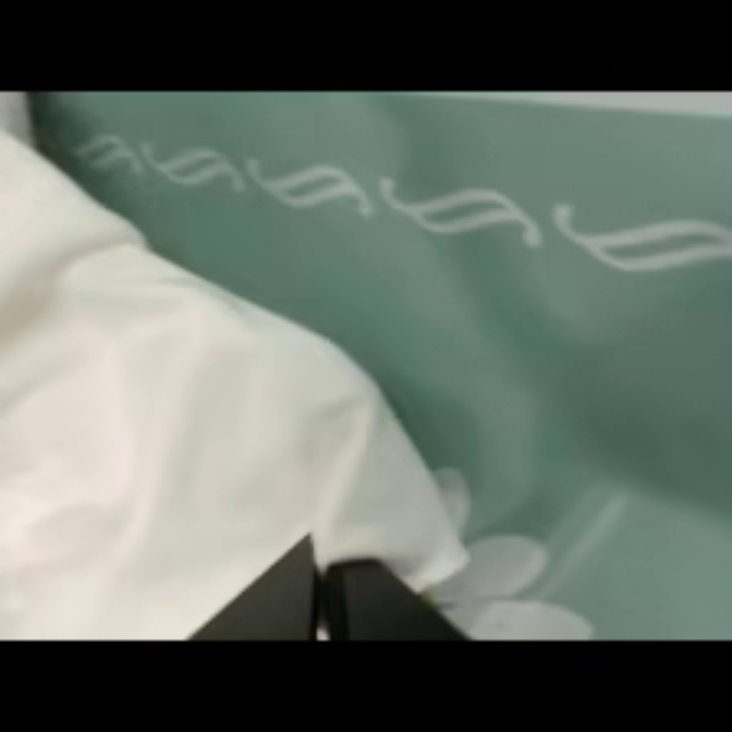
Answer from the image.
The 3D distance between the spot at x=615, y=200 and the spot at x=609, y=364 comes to 3 cm.
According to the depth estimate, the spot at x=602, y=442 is 15 cm from the camera.
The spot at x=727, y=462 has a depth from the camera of 13 cm.
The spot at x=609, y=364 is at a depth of 14 cm.
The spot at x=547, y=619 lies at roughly 18 cm from the camera.
